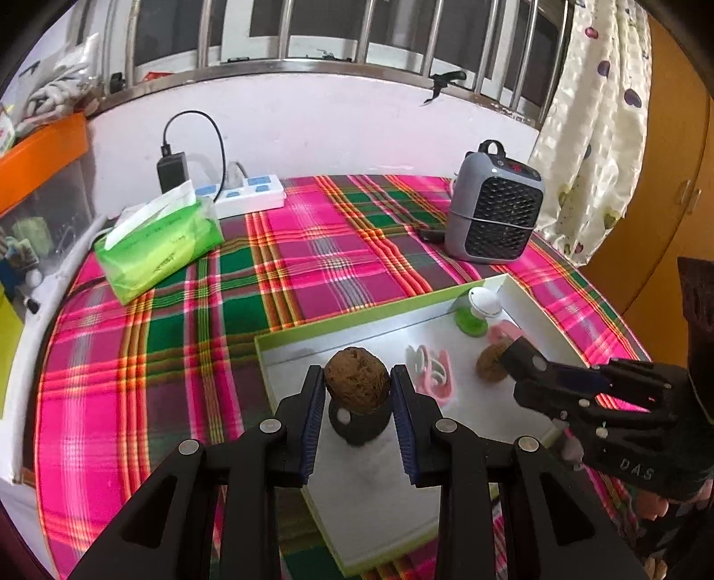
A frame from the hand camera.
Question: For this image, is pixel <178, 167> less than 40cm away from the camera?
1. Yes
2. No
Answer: 1

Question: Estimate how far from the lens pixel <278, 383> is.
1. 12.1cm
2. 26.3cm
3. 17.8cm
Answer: 3

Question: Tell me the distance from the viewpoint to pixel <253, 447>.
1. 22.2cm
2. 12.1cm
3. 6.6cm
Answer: 3

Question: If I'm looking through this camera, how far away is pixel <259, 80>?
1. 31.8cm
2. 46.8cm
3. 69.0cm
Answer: 1

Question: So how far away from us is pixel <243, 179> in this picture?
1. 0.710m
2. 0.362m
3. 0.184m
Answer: 2

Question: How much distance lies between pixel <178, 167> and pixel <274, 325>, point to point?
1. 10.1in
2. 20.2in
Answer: 1

